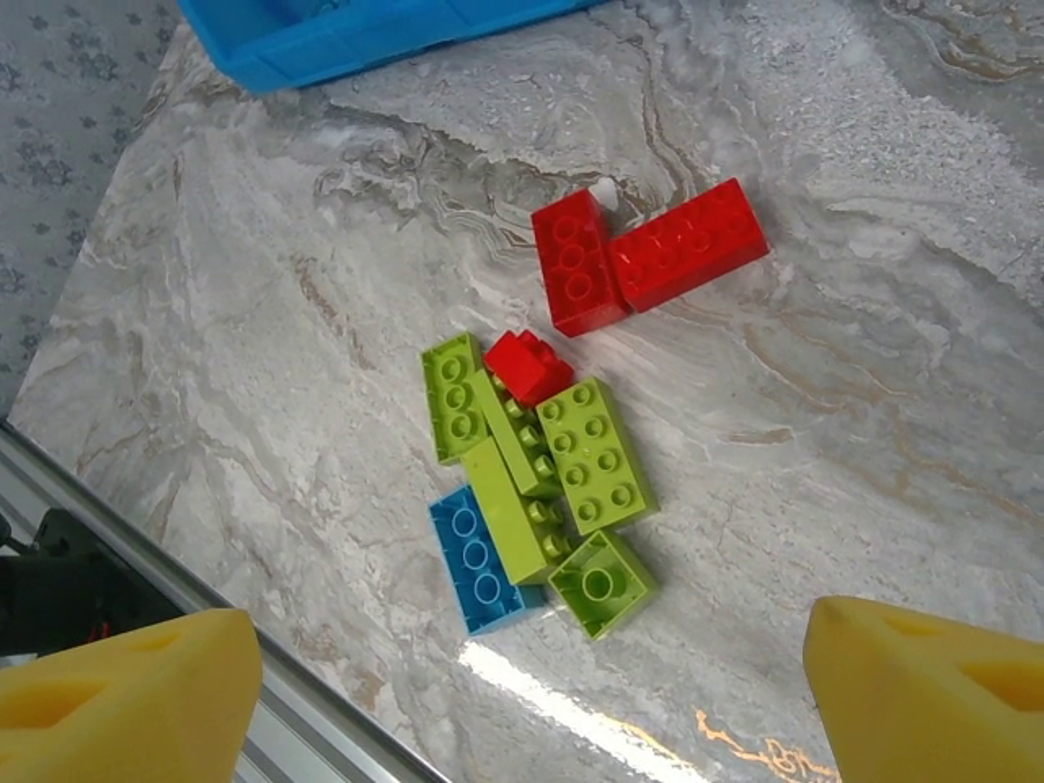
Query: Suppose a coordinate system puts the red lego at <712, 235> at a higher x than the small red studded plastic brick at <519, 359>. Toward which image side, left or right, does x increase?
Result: right
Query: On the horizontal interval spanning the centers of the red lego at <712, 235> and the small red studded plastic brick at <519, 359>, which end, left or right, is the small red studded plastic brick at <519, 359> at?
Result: left
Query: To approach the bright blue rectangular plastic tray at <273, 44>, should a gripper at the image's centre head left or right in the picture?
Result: left
